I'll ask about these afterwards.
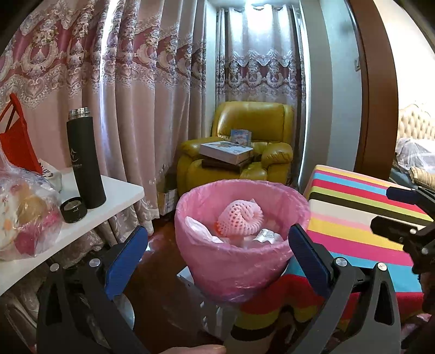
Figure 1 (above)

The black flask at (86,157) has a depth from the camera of 260 millimeters.
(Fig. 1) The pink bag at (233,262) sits 191 millimeters from the camera.
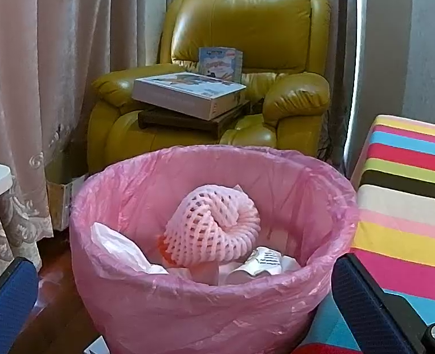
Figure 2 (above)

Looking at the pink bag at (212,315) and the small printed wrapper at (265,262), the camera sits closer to the pink bag.
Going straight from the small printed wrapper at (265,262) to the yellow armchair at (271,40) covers 1453 millimeters.
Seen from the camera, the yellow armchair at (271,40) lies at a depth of 1531 millimeters.
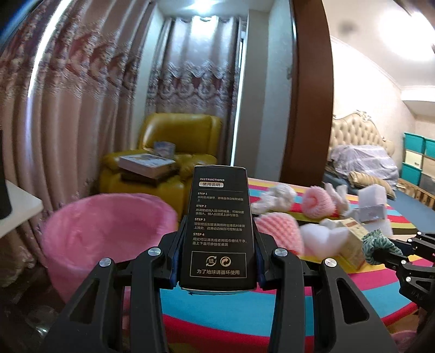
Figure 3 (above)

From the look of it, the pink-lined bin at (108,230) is 321 millimeters from the camera.
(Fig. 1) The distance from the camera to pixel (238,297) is 200 millimeters.
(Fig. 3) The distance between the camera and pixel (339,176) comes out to 1501 millimeters.
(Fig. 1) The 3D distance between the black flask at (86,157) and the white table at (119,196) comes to 131 millimeters.
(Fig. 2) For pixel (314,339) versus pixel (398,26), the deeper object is pixel (398,26).
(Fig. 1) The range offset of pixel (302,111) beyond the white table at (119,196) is 1198 millimeters.
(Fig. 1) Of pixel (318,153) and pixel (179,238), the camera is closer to pixel (179,238).
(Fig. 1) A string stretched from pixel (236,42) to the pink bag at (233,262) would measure 2236 millimeters.
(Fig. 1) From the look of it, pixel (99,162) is 667 millimeters from the camera.
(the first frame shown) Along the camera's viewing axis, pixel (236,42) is 1544 millimeters out.
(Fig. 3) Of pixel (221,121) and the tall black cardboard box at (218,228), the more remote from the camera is pixel (221,121).
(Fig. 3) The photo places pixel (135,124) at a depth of 1548 millimeters.
